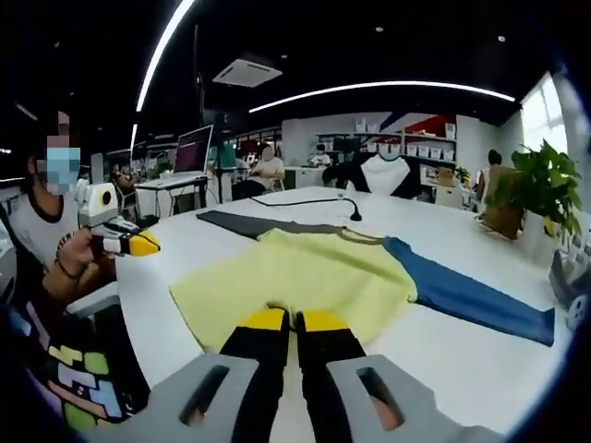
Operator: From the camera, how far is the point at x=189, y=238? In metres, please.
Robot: Roughly 0.427 m.
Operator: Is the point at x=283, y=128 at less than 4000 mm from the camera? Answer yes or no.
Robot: No.
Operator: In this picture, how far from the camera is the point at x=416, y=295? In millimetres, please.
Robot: Roughly 215 mm.
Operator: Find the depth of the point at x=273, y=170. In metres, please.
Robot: Depth: 2.748 m.
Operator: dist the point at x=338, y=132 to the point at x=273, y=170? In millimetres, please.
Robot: The distance is about 3617 mm.
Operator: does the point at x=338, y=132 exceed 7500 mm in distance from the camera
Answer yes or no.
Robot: No.
